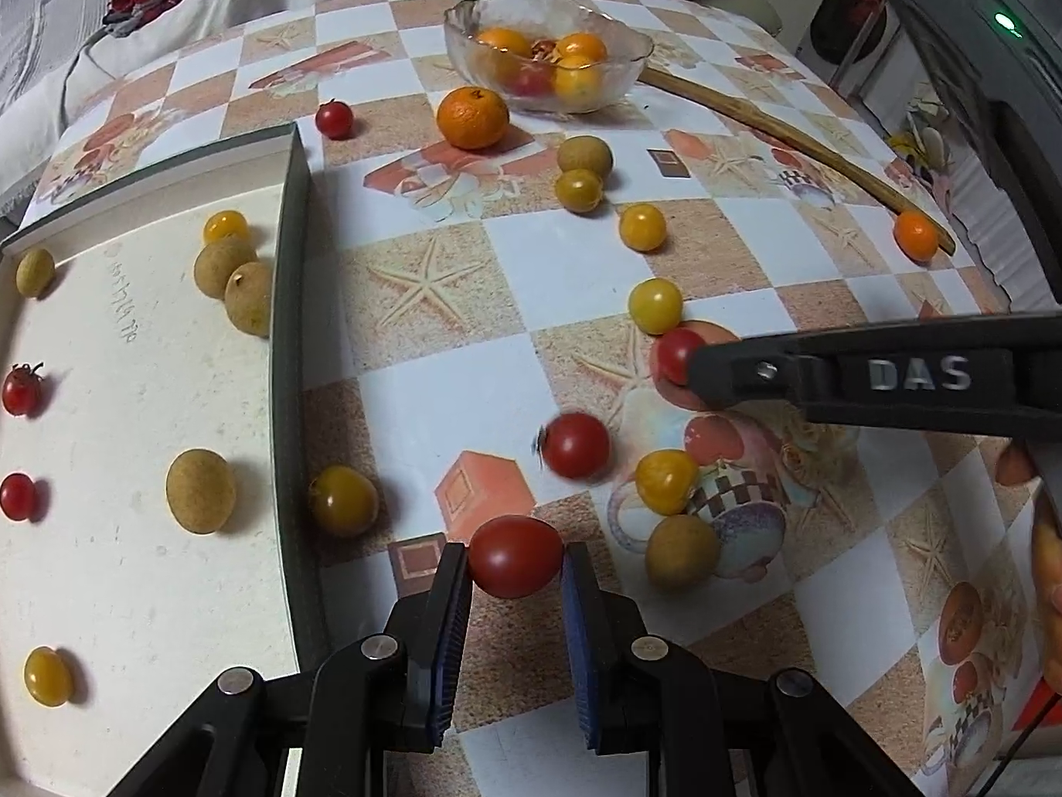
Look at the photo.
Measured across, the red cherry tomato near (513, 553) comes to 0.02 meters.
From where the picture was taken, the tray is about 0.15 meters away.
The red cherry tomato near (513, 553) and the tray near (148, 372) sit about 0.16 meters from each other.
